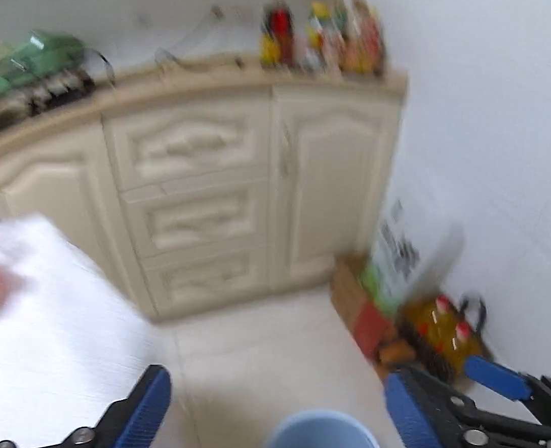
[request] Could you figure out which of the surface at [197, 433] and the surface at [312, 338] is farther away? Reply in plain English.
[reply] Comparing how far the surface at [197, 433] and the surface at [312, 338] are from the camera, the farther is the surface at [312, 338].
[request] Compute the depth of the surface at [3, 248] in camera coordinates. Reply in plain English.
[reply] The camera sees the surface at [3, 248] at a depth of 225 millimeters.
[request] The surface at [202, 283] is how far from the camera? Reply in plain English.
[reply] The camera is separated from the surface at [202, 283] by 969 millimeters.
